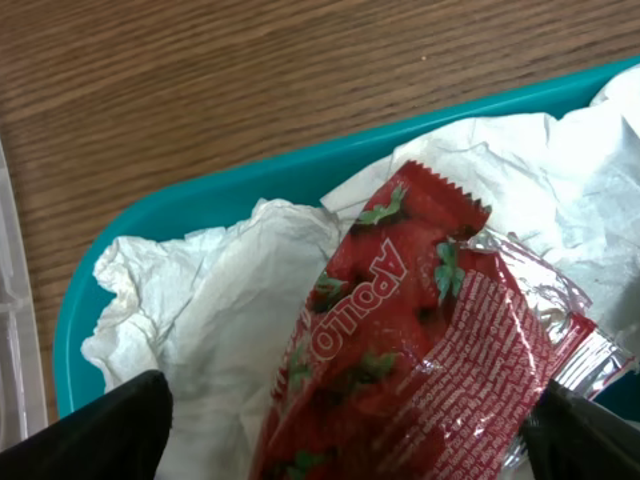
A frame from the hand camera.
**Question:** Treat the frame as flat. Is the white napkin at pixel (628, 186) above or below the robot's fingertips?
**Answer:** above

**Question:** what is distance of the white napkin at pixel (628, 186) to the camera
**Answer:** ~11.6 cm

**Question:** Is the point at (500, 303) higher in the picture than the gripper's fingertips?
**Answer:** yes

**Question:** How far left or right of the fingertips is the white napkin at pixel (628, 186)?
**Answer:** 7.6 cm to the right

